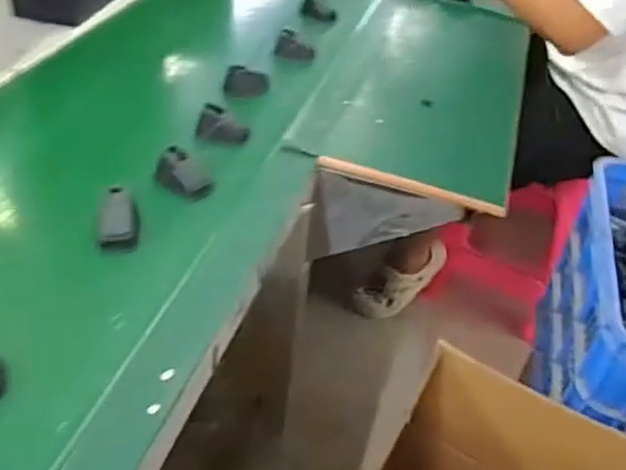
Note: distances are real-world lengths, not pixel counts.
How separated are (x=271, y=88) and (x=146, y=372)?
0.554 metres

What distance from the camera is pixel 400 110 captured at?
97.2 cm

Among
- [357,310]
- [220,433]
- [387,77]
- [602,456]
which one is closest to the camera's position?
[602,456]

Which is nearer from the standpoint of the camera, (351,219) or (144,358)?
(144,358)

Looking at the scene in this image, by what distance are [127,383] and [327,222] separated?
0.416m

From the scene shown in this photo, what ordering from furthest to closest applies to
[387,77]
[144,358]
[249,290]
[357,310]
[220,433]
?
[357,310] → [220,433] → [387,77] → [249,290] → [144,358]

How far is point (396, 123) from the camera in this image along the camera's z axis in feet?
3.104

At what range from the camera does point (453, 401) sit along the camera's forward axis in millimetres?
867

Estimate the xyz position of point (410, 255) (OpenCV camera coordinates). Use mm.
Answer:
(235, 51, 1576)

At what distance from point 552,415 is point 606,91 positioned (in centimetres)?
68.5

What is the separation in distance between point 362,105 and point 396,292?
70.4cm

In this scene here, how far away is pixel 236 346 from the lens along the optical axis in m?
1.298

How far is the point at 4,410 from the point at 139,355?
1.938 ft

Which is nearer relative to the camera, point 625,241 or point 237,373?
point 625,241

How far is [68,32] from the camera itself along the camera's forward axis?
1.041m

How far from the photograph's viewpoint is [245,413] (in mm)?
1268

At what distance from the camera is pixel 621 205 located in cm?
95.6

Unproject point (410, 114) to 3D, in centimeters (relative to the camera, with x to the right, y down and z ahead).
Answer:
(14.4, -17.8, 96.7)

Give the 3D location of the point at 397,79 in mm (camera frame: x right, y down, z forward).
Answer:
(145, -264, 1113)

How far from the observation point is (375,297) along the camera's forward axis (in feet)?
5.228

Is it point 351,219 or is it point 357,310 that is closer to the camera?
point 351,219

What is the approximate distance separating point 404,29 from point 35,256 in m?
0.788

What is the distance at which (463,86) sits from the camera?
3.510 feet
